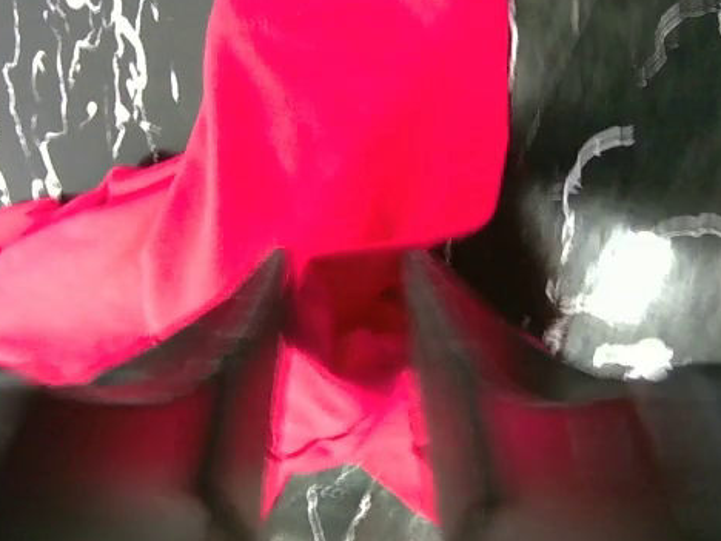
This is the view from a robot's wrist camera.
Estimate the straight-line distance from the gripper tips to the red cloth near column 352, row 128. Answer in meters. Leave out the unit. 0.035
